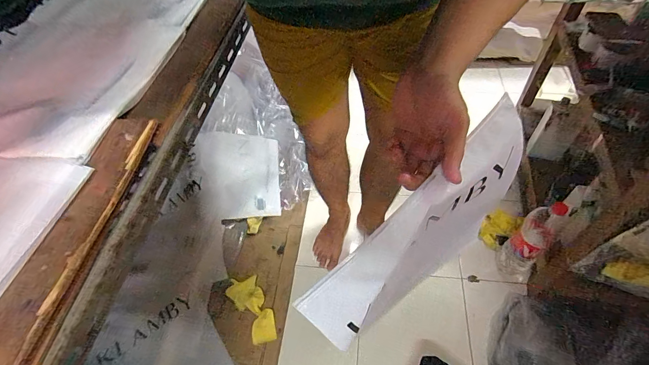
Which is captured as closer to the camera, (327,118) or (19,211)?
(19,211)

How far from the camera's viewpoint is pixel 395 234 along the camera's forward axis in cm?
29.9

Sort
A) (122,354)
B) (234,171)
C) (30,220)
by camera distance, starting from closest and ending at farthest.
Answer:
1. (30,220)
2. (122,354)
3. (234,171)

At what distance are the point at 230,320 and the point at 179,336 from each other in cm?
13.0

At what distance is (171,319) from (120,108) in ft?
2.174

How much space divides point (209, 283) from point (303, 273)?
0.275 meters

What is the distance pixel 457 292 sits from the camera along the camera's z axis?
950 millimetres

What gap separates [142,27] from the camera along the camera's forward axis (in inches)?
22.87

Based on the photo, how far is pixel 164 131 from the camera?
43.7cm

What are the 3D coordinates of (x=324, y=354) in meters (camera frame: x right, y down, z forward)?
(0.001, 0.466, 0.879)

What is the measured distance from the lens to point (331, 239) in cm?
105.2

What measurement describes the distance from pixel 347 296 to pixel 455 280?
789 millimetres

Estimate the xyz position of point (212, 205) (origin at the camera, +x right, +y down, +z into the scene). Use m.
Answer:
(-0.359, 0.074, 1.063)

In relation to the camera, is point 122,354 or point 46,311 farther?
point 122,354

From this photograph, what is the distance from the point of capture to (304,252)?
3.437ft

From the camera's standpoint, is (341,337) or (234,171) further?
(234,171)

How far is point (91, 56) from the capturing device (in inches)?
21.04

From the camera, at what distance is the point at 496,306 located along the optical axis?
0.882 m

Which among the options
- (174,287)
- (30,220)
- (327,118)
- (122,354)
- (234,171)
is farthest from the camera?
(234,171)

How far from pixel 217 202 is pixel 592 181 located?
3.357 feet

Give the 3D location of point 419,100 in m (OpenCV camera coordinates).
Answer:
(0.093, -0.079, 0.319)

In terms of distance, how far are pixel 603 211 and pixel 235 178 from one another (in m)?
1.000

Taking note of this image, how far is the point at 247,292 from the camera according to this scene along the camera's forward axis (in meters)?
0.950
